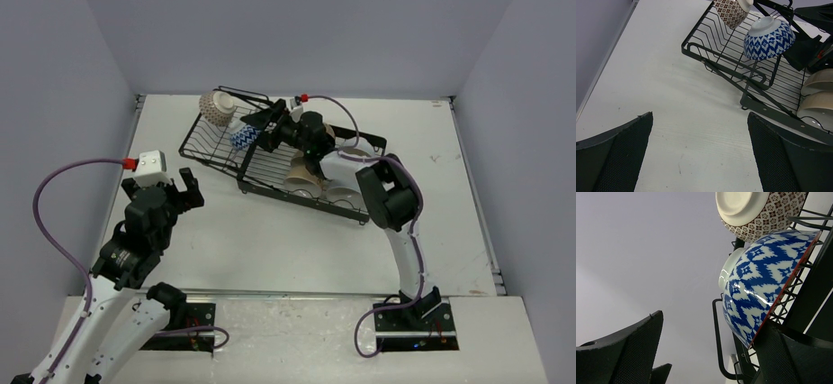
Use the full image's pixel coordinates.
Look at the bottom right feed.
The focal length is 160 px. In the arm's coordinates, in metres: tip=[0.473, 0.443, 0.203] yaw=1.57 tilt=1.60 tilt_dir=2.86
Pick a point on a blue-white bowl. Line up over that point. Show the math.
Blue-white bowl: at (765, 284)
Where the gripper would land: (825, 320)
Offset right in the image ≈ 0.051 m, ignoring height (the point only appears left of the landing spot because of the viewpoint)
Offset up in the image ≈ -0.031 m, ignoring height (the point only appears above the landing spot because of the viewpoint)
Image right, in the arm's axes = (cos(yaw), sin(yaw)) = (cos(1.57), sin(1.57)) = (0.001, 1.000)
Image up, in the arm's axes = (-sin(yaw), cos(yaw)) = (-1.000, 0.001)
Move = offset right · image right + offset up · image up = 0.051 · (0.001, 1.000) + (-0.031) · (-1.000, 0.001) = (0.031, 0.051) m
Goal = tip + move = (0.473, 0.443) + (0.031, 0.051) = (0.504, 0.494) m
Length of the move = √(0.031² + 0.051²) = 0.060 m
Lined up before moving (within 0.02 m)? 0.060 ≥ 0.02, so no
